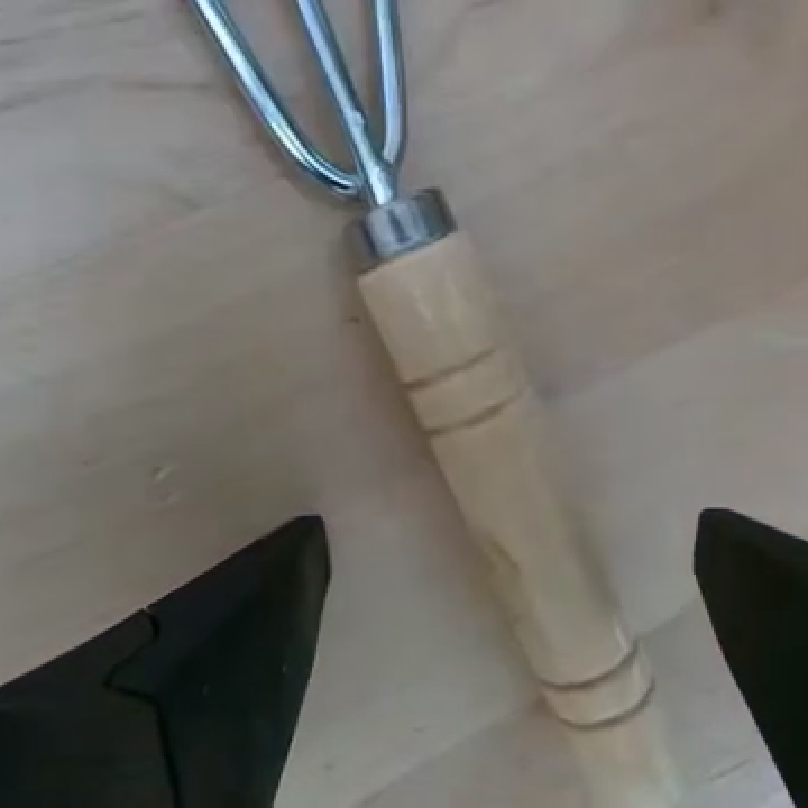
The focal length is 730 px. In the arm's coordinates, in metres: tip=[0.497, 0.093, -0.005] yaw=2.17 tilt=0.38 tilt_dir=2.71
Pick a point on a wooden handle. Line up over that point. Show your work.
Wooden handle: at (425, 290)
Where the gripper would land: (502, 538)
Gap right in the picture ≈ -0.016 m
Gap up in the picture ≈ 0.037 m
Picture right, in the arm's axes = (cos(yaw), sin(yaw)) = (cos(2.17), sin(2.17)) = (-0.564, 0.826)
Picture up, in the arm's axes = (-sin(yaw), cos(yaw)) = (-0.826, -0.564)
Move = gap right · picture right + gap up · picture up = -0.016 · (-0.564, 0.826) + 0.037 · (-0.826, -0.564) = (-0.022, -0.034) m
New position = tip + move = (0.497, 0.093) + (-0.022, -0.034) = (0.475, 0.059) m
Distance to move = √((-0.022)² + (-0.034)²) = 0.040 m
Already lined up (within 0.02 m)? 0.040 ≥ 0.02, so no
